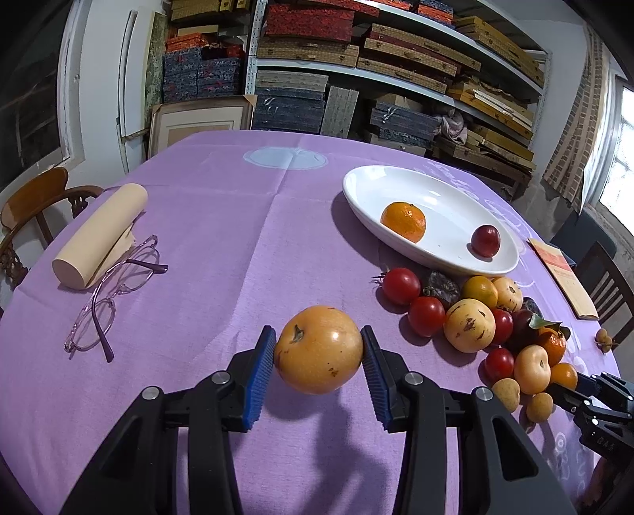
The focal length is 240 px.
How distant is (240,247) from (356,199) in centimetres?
15.6

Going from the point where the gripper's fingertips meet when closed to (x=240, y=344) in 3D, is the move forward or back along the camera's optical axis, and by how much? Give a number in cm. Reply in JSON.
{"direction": "forward", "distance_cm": 2.0}

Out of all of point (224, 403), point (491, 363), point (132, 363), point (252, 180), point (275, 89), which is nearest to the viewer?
point (224, 403)

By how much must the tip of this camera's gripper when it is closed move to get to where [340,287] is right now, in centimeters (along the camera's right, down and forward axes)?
(1.8, -2.1, 7.3)

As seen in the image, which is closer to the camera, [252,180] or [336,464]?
[336,464]

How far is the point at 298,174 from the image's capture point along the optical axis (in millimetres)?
378

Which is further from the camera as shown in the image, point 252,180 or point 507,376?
point 252,180

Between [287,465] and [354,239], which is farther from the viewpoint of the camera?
[354,239]

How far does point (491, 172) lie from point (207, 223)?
169.2 cm

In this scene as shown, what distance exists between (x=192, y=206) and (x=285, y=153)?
271 mm

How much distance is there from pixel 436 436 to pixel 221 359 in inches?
5.21

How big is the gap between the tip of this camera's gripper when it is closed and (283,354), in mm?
32

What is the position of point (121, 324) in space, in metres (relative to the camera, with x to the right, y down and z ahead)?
(-0.152, 0.042, 0.139)

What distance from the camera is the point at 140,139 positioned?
1.008 m

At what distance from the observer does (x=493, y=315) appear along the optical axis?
0.159 metres

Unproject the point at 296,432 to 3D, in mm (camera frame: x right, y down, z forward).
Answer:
(-12, 91, 115)

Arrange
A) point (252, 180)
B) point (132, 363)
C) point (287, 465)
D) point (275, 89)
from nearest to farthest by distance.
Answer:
1. point (287, 465)
2. point (132, 363)
3. point (252, 180)
4. point (275, 89)

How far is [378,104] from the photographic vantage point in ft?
3.620

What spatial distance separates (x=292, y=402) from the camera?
12.8cm

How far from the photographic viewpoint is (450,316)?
16.1 cm

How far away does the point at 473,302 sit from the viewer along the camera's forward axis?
0.528 feet

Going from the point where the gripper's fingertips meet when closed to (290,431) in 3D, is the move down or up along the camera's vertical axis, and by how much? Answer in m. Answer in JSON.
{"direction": "down", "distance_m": 0.056}

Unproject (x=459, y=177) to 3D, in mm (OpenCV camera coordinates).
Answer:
(416, -276, 600)

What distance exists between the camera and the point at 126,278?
6.62 inches

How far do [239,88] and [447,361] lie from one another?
1522mm

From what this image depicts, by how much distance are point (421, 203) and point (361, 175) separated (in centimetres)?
10.9

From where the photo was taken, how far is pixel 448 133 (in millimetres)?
1221
